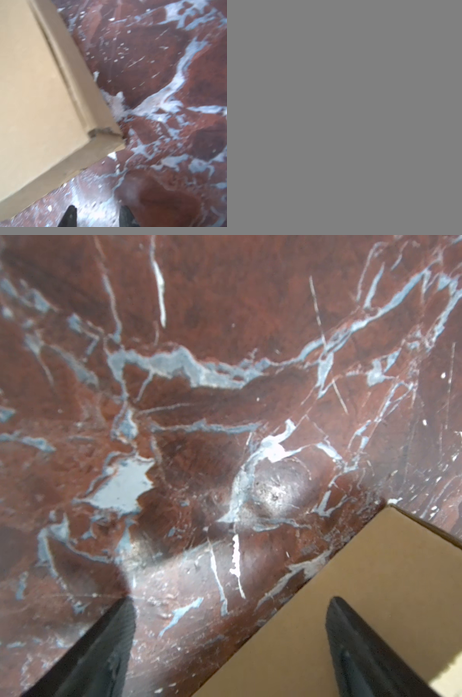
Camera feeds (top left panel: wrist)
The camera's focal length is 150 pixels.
the box at pixel x=7, y=106 horizontal side vs hand - left
camera-to-box at pixel x=7, y=106 distance - 112 mm
Cam-frame end effector up/down to face the box at pixel x=7, y=106 - up
